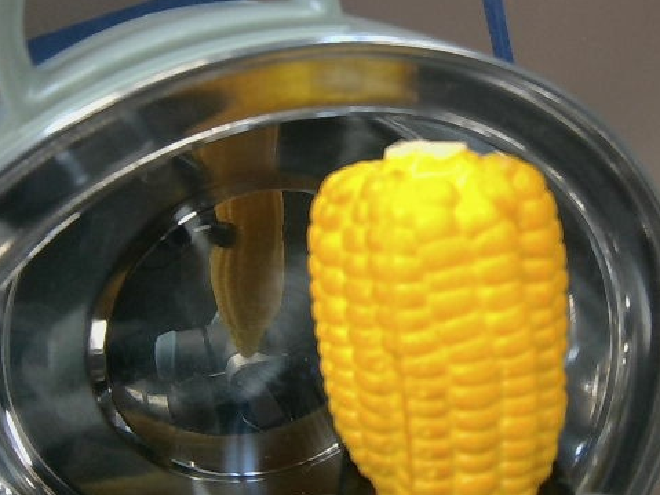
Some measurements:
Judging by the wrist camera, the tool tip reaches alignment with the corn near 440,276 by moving up.
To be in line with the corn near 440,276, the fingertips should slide 0.004 metres to the left.
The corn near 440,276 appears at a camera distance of 0.115 metres.
